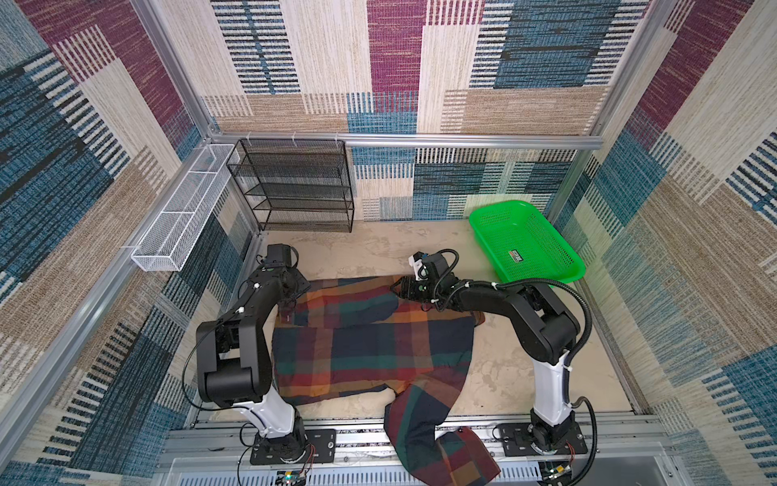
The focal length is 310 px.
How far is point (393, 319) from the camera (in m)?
0.96
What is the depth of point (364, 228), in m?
1.23
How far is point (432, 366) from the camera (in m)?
0.86
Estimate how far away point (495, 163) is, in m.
1.08
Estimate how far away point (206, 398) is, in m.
0.47
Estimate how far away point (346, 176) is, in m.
1.02
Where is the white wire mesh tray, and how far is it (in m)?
(173, 236), 0.731 m
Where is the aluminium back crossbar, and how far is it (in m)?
(594, 140), 0.963 m
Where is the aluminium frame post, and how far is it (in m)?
(594, 136), 0.963 m
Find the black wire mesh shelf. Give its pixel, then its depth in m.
(288, 184), 1.128 m
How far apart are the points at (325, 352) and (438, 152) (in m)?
0.74
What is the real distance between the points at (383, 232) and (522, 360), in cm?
65.0
